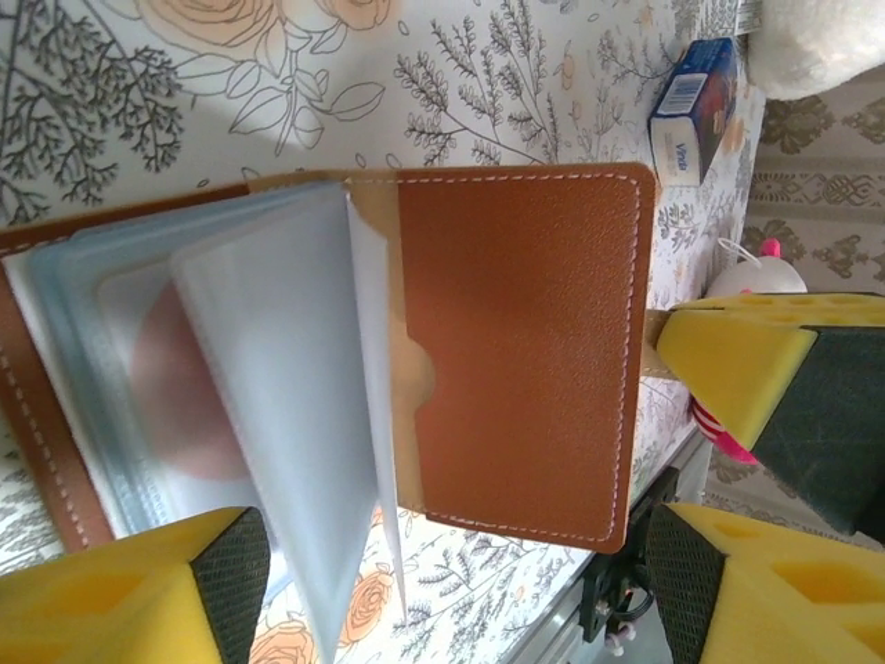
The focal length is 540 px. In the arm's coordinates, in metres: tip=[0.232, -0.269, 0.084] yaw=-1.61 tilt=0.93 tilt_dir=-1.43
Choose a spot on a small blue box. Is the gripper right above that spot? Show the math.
Small blue box: at (692, 90)
Where the gripper would land: (266, 439)
Offset right in the image ≈ 0.285 m
Offset up in the image ≈ 0.098 m
Image right, in the arm's axes = (cos(yaw), sin(yaw)) = (cos(-1.61), sin(-1.61)) = (-0.039, -0.999)
Image up, in the arm's axes = (-sin(yaw), cos(yaw)) = (0.999, -0.039)
Move = offset right · image right + offset up · image up = 0.285 · (-0.039, -0.999) + 0.098 · (0.999, -0.039) = (0.087, -0.289) m
Goal = tip + move = (0.232, -0.269) + (0.087, -0.289) = (0.319, -0.558) m
Length of the move = √(0.087² + (-0.289)²) = 0.302 m
Lined up (within 0.02 m)? 0.302 ≥ 0.02, so no
